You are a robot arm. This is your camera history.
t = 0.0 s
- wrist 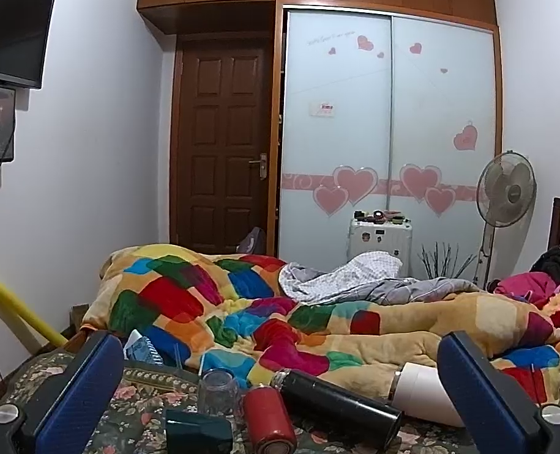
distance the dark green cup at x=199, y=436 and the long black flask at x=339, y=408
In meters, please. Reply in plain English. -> The long black flask at x=339, y=408 lies at a distance from the dark green cup at x=199, y=436 of about 0.2 m.
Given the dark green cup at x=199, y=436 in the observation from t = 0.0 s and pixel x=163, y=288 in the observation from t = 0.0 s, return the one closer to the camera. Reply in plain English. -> Weighing the dark green cup at x=199, y=436 in the observation from t = 0.0 s against pixel x=163, y=288 in the observation from t = 0.0 s for camera distance, the nearer is the dark green cup at x=199, y=436 in the observation from t = 0.0 s.
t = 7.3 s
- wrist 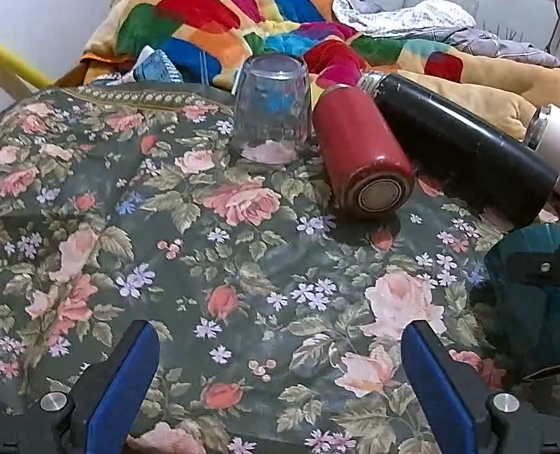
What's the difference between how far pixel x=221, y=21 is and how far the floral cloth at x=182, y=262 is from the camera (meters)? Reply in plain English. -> The camera's distance to pixel x=221, y=21 is greater than its distance to the floral cloth at x=182, y=262 by 0.4 m.
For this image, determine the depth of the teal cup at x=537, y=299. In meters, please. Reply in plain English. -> Relative to the camera, the teal cup at x=537, y=299 sits at a depth of 0.2 m.
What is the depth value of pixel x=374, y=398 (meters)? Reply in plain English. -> The camera sees pixel x=374, y=398 at a depth of 0.2 m.
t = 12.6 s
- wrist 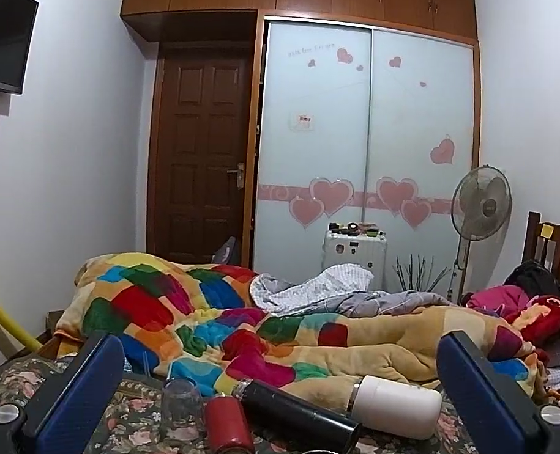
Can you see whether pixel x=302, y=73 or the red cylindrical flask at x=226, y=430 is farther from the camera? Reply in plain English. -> Depth comparison of pixel x=302, y=73 and the red cylindrical flask at x=226, y=430: the farther is pixel x=302, y=73.
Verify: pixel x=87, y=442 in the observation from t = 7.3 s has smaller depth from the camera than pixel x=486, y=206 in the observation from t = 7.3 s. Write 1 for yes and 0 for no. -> 1
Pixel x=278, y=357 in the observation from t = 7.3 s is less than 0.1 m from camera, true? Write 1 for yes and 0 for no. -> 0
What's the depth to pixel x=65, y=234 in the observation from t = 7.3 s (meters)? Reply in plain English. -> Pixel x=65, y=234 in the observation from t = 7.3 s has a depth from the camera of 0.3 m.
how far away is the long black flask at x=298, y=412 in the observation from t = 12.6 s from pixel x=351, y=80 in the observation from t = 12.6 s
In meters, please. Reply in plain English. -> A straight line from pixel x=351, y=80 in the observation from t = 12.6 s to the long black flask at x=298, y=412 in the observation from t = 12.6 s would be 2.2 m long.
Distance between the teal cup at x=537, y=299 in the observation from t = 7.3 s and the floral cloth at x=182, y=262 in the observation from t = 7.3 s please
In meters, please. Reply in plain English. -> The teal cup at x=537, y=299 in the observation from t = 7.3 s and the floral cloth at x=182, y=262 in the observation from t = 7.3 s sit about 0.2 m from each other.
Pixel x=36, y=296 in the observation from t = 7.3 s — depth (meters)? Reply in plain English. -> Seen from the camera, pixel x=36, y=296 in the observation from t = 7.3 s lies at a depth of 0.3 m.
